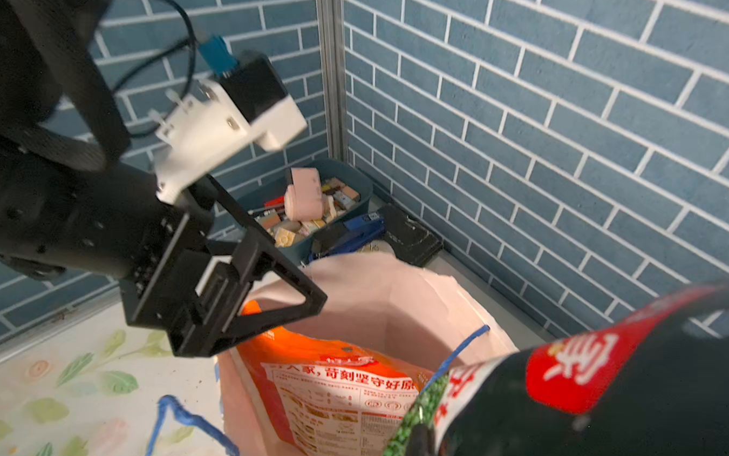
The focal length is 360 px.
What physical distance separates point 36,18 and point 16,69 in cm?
2.1

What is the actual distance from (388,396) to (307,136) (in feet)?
1.964

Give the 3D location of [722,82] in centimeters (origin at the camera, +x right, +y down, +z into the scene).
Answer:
(34.1, -13.0, 29.3)

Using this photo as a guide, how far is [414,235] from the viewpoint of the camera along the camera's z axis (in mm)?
717

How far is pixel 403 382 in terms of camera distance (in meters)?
0.290

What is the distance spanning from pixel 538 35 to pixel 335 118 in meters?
0.464

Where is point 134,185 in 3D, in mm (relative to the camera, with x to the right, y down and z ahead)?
(-114, -20, 207)

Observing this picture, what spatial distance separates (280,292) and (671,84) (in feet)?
1.363

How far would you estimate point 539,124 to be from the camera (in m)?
0.458

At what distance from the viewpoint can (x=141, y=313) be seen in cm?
21.6

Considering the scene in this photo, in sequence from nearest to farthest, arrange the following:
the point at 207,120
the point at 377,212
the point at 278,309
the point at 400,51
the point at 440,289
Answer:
1. the point at 207,120
2. the point at 278,309
3. the point at 440,289
4. the point at 400,51
5. the point at 377,212

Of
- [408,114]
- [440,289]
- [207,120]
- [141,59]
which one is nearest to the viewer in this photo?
[207,120]

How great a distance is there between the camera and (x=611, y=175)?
1.342ft

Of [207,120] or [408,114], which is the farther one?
[408,114]

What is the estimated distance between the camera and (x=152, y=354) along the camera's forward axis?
22.63 inches

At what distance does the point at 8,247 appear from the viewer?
0.614 ft

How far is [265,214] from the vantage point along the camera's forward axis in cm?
71.3

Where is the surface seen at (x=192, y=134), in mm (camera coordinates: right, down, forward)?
(-86, -45, 206)

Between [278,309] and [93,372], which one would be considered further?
[93,372]

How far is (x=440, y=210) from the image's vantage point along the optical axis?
0.691 m

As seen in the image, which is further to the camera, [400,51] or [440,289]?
[400,51]

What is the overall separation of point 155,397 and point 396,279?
384 millimetres

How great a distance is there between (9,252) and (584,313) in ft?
2.016
